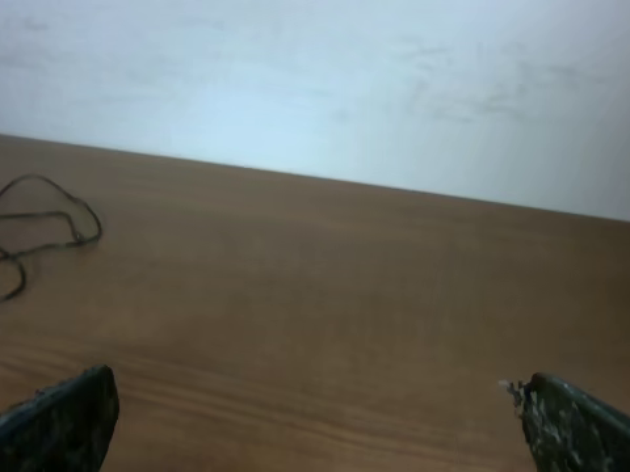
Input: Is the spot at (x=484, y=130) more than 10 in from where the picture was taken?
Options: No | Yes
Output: Yes
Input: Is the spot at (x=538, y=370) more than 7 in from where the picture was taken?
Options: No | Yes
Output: Yes
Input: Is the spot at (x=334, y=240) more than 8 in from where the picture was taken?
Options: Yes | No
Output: Yes
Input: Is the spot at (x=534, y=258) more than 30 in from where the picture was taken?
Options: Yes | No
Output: No
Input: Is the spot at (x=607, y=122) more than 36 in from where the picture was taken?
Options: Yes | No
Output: No
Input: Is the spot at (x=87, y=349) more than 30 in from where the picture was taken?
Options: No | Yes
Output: No
